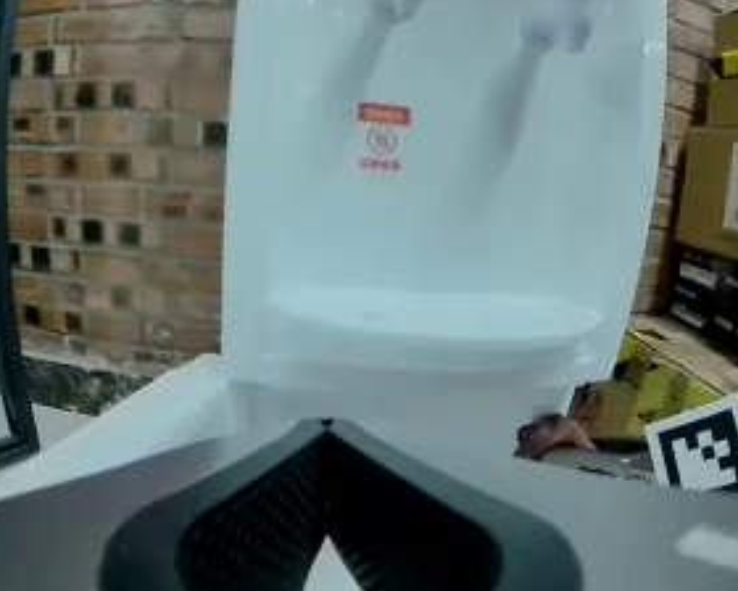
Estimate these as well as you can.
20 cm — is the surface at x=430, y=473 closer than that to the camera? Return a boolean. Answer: true
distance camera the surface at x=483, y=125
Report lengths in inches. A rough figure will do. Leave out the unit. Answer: 10
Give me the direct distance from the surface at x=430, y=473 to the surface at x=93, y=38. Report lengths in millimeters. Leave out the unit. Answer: 756
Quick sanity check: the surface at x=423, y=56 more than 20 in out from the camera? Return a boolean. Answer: false
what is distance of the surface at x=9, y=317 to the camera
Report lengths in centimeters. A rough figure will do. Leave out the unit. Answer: 46
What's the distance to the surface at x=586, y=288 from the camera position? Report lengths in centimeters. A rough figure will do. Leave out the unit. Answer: 29
